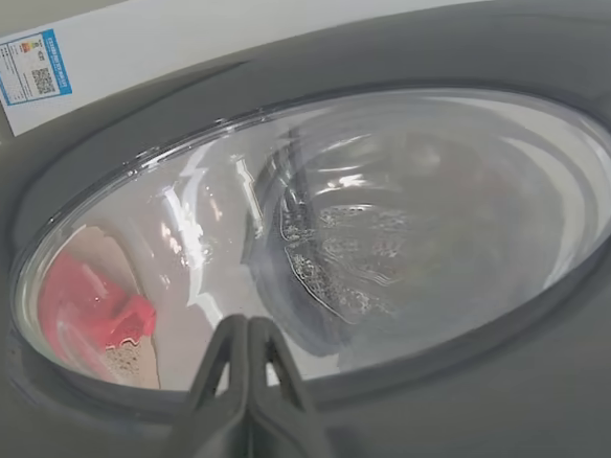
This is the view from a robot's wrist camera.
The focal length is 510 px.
How far is the spot at (x=70, y=96) from where the picture was taken? Reply in plain English.
Roughly 51.1 centimeters.

How far is the spot at (x=65, y=73) from where the picture was taken? Reply in plain English.
Roughly 49.8 centimeters.

How far is the spot at (x=230, y=19) from where the picture was taken? Reply in plain English.
Roughly 43.0 centimeters.

How far is the spot at (x=65, y=56) from where the picture was taken? Reply in plain English.
Roughly 48.9 centimeters.

If I drew a straight line from the spot at (x=65, y=73) to the spot at (x=65, y=56), how long would it be? Reply in plain English.
Around 1.7 centimeters, point to point.

